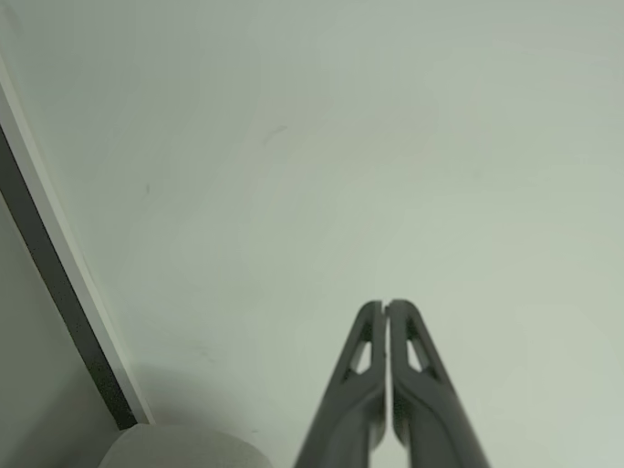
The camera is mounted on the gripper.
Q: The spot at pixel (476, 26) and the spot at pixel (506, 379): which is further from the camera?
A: The spot at pixel (506, 379).
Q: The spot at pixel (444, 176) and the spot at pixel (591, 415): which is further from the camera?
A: The spot at pixel (591, 415).
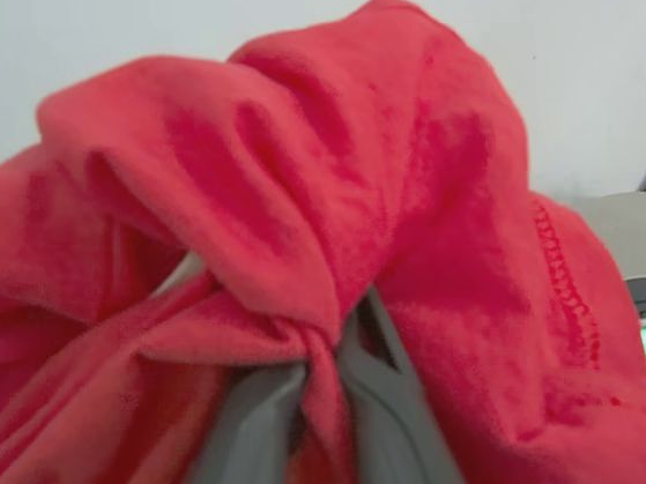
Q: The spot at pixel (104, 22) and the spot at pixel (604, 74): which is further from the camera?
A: The spot at pixel (604, 74).
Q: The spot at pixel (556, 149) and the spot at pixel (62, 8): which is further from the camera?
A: The spot at pixel (556, 149).
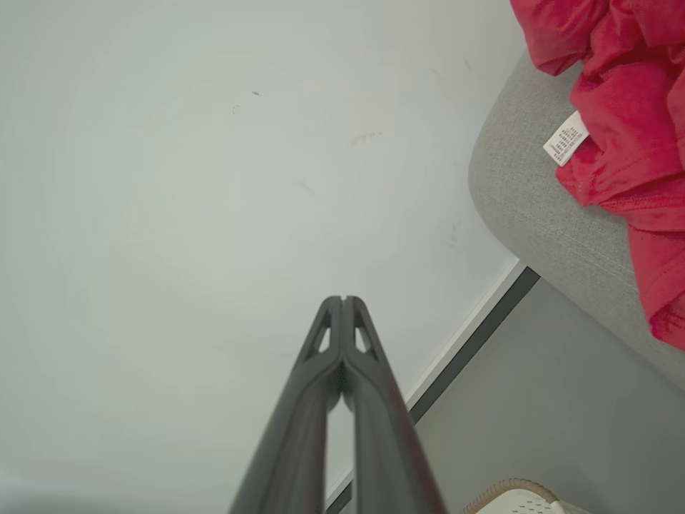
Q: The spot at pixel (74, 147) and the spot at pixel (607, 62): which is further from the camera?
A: The spot at pixel (74, 147).
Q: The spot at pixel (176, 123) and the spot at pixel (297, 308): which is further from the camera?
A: The spot at pixel (297, 308).
